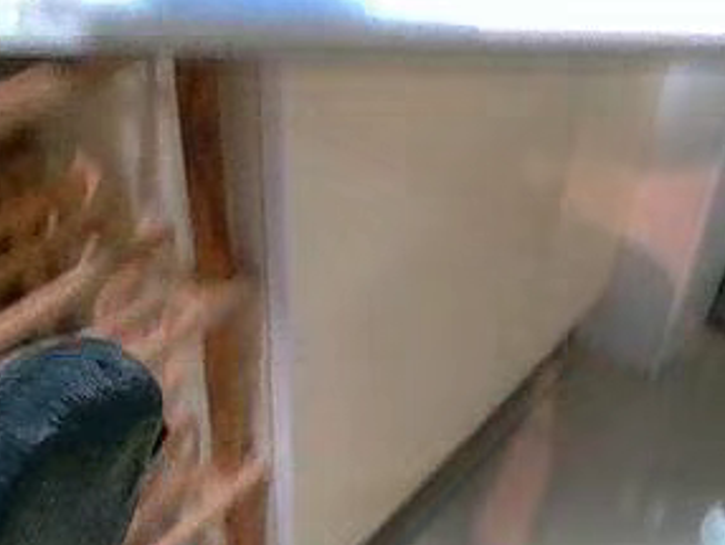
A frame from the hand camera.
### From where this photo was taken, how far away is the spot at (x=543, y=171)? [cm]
About 84.0 centimetres

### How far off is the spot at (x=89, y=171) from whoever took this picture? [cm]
About 66.8 centimetres

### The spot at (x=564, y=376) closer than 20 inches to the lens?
No

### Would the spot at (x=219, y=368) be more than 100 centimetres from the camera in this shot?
No

